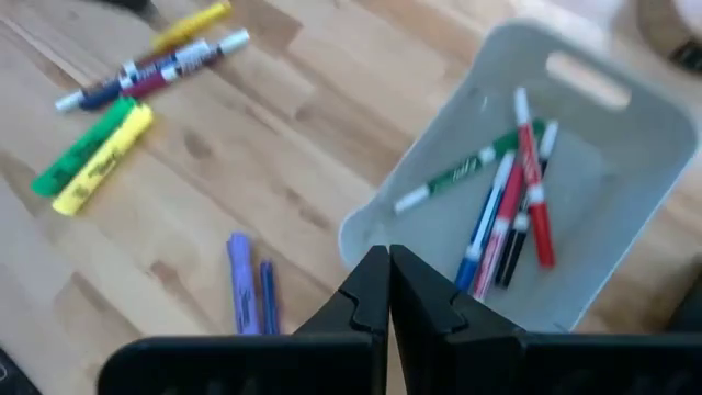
Query: Not the pixel distance, the real one: how far is pixel (276, 149) from pixel (580, 160)?
Result: About 9.9 inches.
Query: Not the pixel distance, the real one: how far is pixel (400, 167) from pixel (146, 262)?
Result: About 9.5 inches.
Query: Not the pixel distance, the real one: how far is pixel (22, 34) from pixel (343, 227)?
Result: About 16.8 inches.
Query: Looking at this photo, what's the depth of pixel (22, 34)?
Result: About 14.7 inches.
Query: What's the z-distance of pixel (276, 149) from the camera?
Result: About 12.5 inches.
